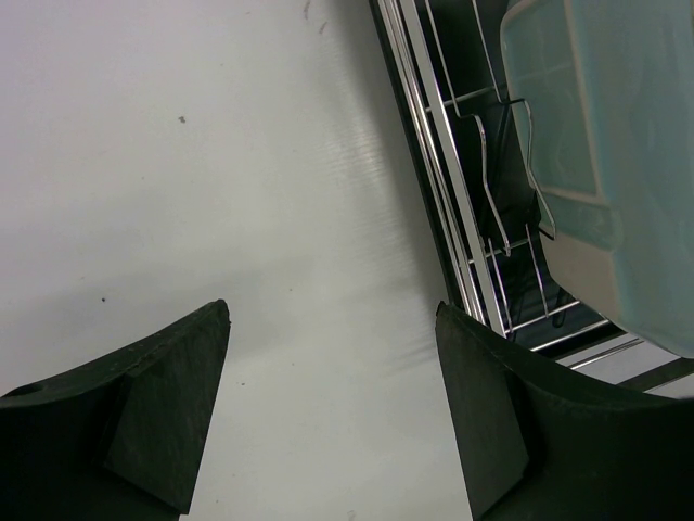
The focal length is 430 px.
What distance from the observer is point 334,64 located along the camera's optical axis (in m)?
0.31

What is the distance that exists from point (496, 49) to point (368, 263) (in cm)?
17.6

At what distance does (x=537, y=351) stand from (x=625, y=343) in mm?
91

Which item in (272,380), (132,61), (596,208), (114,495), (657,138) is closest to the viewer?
(114,495)

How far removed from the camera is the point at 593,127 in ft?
0.60

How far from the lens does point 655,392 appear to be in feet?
1.31

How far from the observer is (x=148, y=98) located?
300 mm

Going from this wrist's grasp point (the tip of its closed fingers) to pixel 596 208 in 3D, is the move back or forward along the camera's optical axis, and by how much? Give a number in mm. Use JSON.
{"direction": "forward", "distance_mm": 51}

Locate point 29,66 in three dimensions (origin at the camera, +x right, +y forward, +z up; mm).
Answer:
(-218, 286, 132)

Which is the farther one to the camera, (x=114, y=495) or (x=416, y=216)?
(x=416, y=216)

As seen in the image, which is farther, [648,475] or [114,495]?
[114,495]

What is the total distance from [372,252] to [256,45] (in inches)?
6.93

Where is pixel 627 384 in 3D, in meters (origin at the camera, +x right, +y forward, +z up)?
(0.259, 0.394, -0.116)

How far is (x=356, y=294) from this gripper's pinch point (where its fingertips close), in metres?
0.20

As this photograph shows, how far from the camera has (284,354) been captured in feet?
1.15

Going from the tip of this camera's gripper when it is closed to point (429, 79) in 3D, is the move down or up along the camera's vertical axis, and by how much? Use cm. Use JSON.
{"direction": "up", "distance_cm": 10.2}

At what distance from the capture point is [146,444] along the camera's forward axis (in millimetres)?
91

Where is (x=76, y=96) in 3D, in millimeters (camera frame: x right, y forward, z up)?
(-192, 293, 115)

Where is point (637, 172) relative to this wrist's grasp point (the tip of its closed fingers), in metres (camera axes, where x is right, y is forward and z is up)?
(0.127, 0.028, 0.056)

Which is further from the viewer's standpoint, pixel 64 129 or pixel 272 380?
pixel 272 380

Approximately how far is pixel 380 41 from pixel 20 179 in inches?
10.76

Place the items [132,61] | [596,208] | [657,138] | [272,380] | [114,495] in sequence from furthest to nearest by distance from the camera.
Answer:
1. [272,380]
2. [132,61]
3. [596,208]
4. [657,138]
5. [114,495]

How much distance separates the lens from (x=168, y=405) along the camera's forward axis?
0.330 feet

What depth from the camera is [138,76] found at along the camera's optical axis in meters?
0.30

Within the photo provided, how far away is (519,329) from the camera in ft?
1.09

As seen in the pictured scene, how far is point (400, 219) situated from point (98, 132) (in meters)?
0.23

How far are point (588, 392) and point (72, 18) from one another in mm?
364
